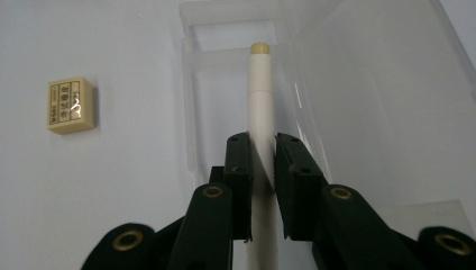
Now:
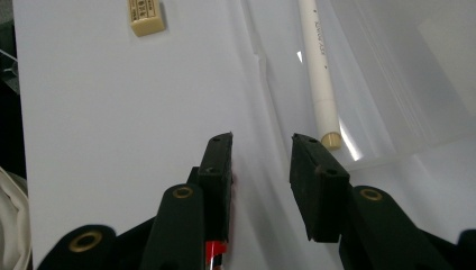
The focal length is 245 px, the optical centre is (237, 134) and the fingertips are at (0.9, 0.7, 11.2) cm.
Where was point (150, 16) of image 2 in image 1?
[73, 118]
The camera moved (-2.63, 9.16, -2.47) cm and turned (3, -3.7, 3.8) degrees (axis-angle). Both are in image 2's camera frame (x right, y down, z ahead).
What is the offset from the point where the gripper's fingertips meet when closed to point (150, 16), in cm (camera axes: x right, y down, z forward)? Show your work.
Same point in image 1: (73, 118)
Lens distortion: small
With the camera's turn undone = (73, 118) rotated by (-3, 3.7, -3.8) degrees = (95, 141)
Disparity in y = 141 - 16 = 125 px
Pixels from centre = 141 - 134 = 7 px
Depth = (focal length * move down - pixels from centre * move ahead) / disparity = (245 * 9.16 - 7 * (-2.47)) / 125 = (2244.2 - (-17.29)) / 125 = 2261.49 / 125 = 18.1 cm
Right of the camera = (x - centre x) * depth / focal length = (150 - 237) * 18.1 / 245 = -6.4 cm
Down from the camera = (y - centre y) * depth / focal length = (16 - 134) * 18.1 / 245 = -8.7 cm
Offset = (right, down, depth) - fingertips = (-6.4, -8.7, 18.1) - (0.9, 0.7, 11.2) = (-7.3, -9.4, 6.9) cm
Would the fingertips close on that exact spot? no
